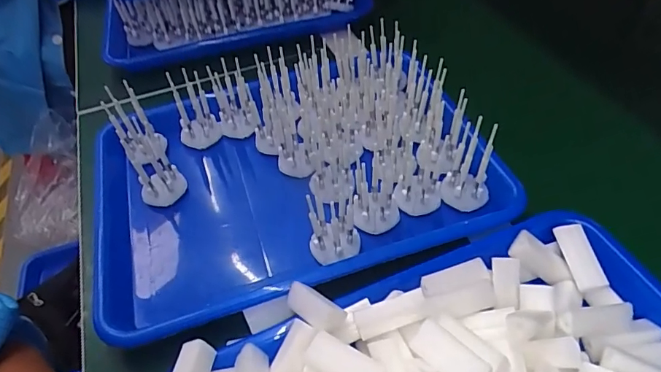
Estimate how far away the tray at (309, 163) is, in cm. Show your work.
Edge pixels: (97, 258), (497, 125)
Real size ≈ 37.3 cm
Size in the image = √((497 - 97)² + (258 - 125)²) = 422 px
Focal length ≈ 470 px
Depth = focal length × real size / size in the image = 470 × 37.3 / 422 = 41.5 cm
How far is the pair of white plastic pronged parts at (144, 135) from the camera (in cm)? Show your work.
Edge pixels: (122, 79), (176, 202)
Real size ≈ 12.3 cm
Size in the image = √((176 - 122)² + (202 - 79)²) = 134 px
Depth = focal length × real size / size in the image = 470 × 12.3 / 134 = 43.1 cm
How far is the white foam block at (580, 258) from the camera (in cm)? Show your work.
Edge pixels: (564, 225), (595, 288)
Real size ≈ 4.9 cm
Size in the image = √((595 - 564)² + (288 - 225)²) = 70 px
Depth = focal length × real size / size in the image = 470 × 4.9 / 70 = 32.9 cm
